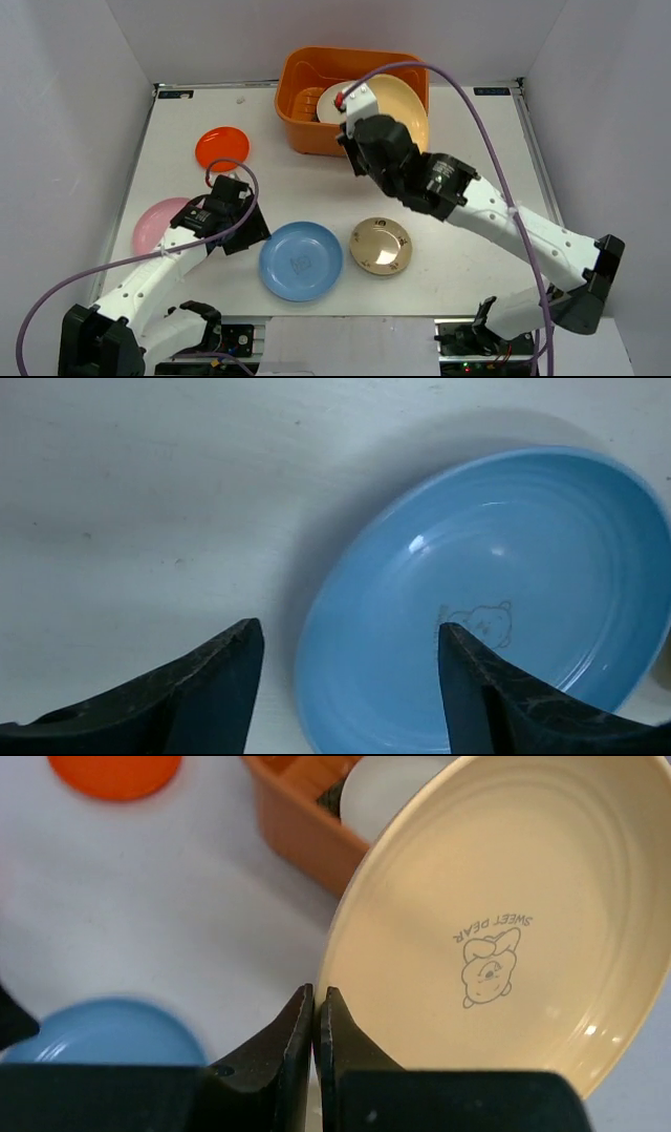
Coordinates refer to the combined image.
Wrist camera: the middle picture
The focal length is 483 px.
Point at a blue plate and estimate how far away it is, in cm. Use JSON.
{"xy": [533, 561], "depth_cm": 24.0}
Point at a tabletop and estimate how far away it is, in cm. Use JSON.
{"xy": [130, 427], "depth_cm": 16.7}
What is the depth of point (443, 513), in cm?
21.1
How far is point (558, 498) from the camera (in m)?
0.223
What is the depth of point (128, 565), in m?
0.188
